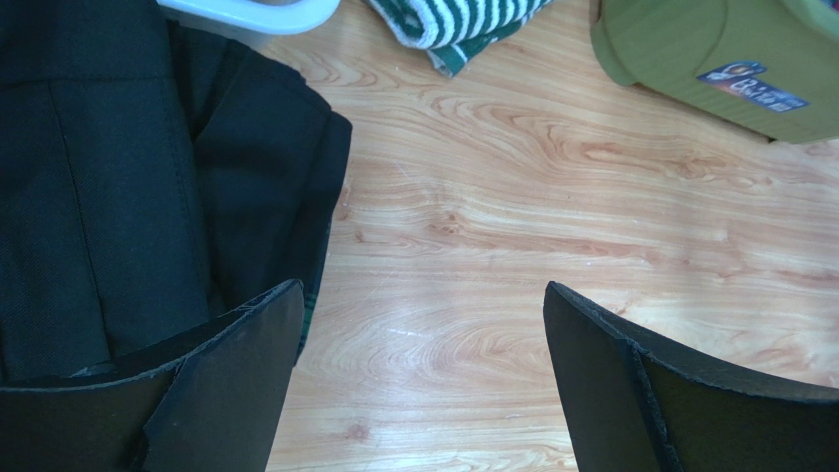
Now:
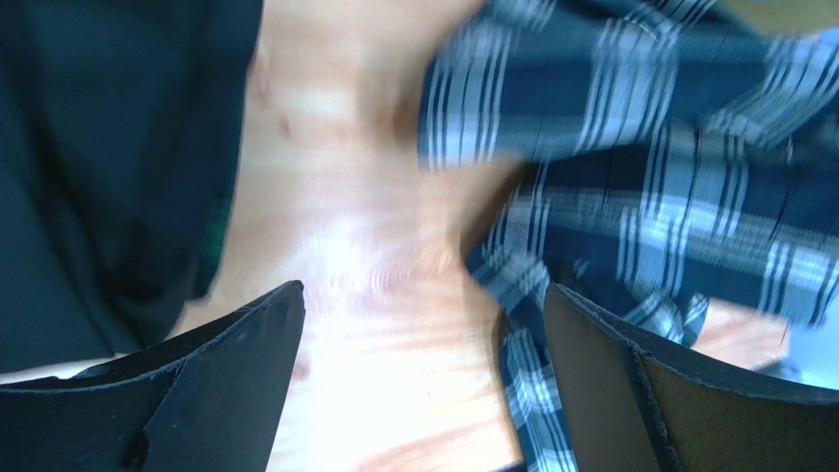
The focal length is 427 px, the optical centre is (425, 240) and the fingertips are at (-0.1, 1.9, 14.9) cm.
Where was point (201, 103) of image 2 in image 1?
[304, 227]
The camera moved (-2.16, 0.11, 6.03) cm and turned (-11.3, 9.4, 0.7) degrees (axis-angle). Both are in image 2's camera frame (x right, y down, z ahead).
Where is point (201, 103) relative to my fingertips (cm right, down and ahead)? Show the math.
Match in image 1: (304, 227)
Lens distortion: small
Corrected for the turn = (304, 227) rotated by (11.3, -9.4, -0.7) degrees = (218, 139)
Shift in y = 139 − 103 = 36 px
Pixels from centre = 139 − 240 = -101 px
Depth = (focal length × move down − pixels from centre × move ahead) ÷ shift = (427 × 0.11 − (-101) × 6.03) ÷ 36 = (46.97 − (-609.03)) ÷ 36 = 656 ÷ 36 = 18.2 cm
Right of the camera = (x − centre x) × depth ÷ focal length = (201 − 425) × 18.2 ÷ 427 = -9.5 cm
Down from the camera = (y − centre y) × depth ÷ focal length = (103 − 240) × 18.2 ÷ 427 = -5.8 cm
From the fingertips = (right, down, depth) − fingertips = (-9.5, -5.8, 18.2) − (-0.1, 1.9, 14.9) = (-9.4, -7.7, 3.3) cm
Between the fingers? no
